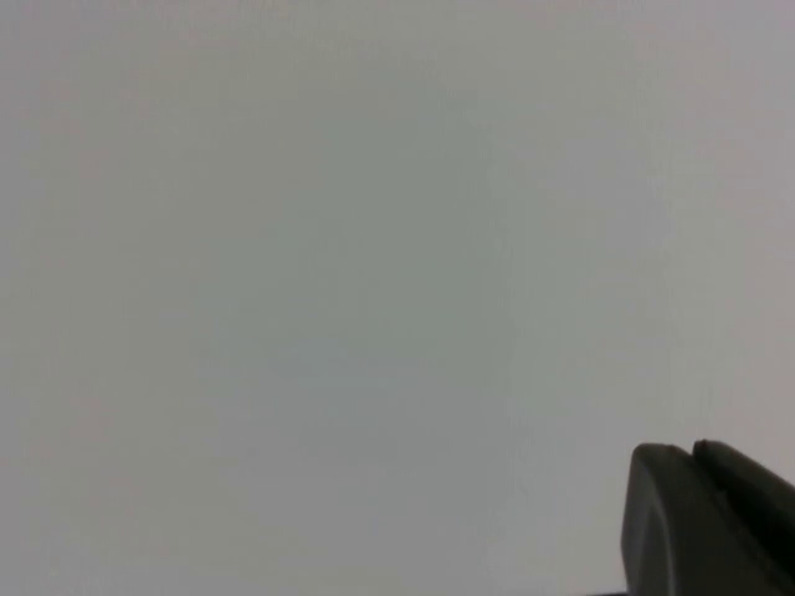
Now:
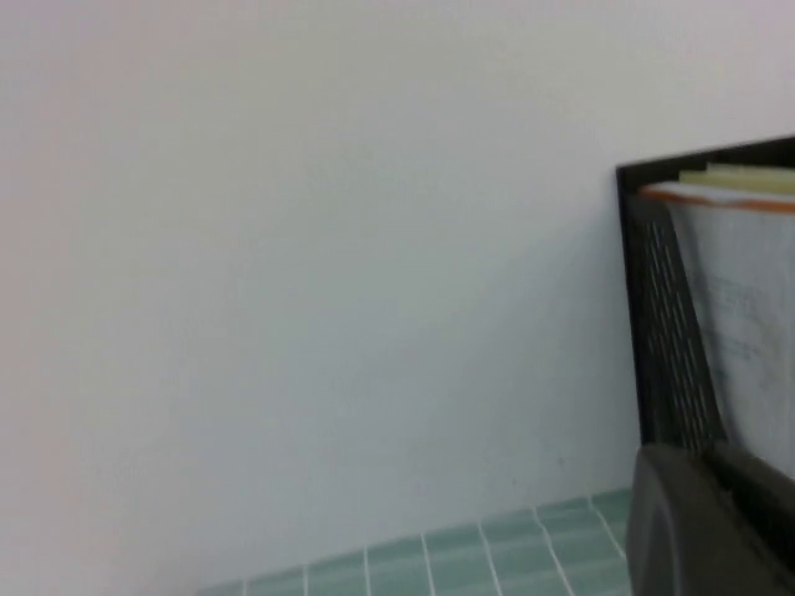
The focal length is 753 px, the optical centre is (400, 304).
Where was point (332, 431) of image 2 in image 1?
out of view
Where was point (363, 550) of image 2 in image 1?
out of view
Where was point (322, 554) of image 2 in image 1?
out of view
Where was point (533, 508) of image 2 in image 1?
out of view
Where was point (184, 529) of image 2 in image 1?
out of view
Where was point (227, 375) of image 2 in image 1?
out of view
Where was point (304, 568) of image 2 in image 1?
out of view
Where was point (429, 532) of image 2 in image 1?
out of view
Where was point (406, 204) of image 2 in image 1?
out of view
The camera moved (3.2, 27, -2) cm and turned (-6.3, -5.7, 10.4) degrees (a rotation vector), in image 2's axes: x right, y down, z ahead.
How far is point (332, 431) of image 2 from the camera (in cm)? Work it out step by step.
In image 1: out of view, so can't triangulate
Depth by eye: about 59.0 cm
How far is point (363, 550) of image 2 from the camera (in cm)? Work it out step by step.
In image 1: out of view, so can't triangulate
Depth by eye: about 62.6 cm
